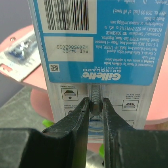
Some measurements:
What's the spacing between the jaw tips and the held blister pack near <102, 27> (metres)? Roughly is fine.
0.08 m
